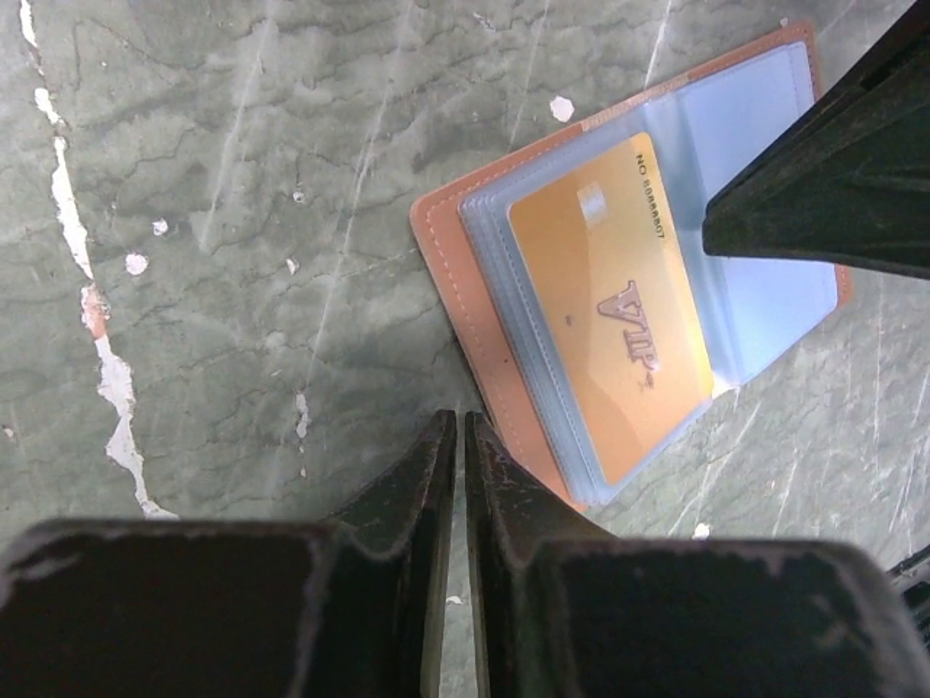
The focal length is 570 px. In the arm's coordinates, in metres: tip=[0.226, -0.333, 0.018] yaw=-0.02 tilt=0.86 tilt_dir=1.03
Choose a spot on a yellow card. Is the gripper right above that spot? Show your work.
Yellow card: at (596, 231)
Where the gripper would land: (456, 418)
Error right in the picture ≈ 0.033 m
Error up in the picture ≈ 0.050 m
Picture right, in the arm's axes = (cos(yaw), sin(yaw)) = (cos(-0.02), sin(-0.02)) = (1.000, -0.020)
Picture up, in the arm's axes = (-sin(yaw), cos(yaw)) = (0.020, 1.000)
Move = error right × picture right + error up × picture up = 0.033 × (1.000, -0.020) + 0.050 × (0.020, 1.000) = (0.034, 0.049) m
New position = tip + move = (0.226, -0.333) + (0.034, 0.049) = (0.260, -0.284) m
Distance to move = √(0.034² + 0.049²) = 0.060 m
Lined up (within 0.02 m)? 0.060 ≥ 0.02, so no
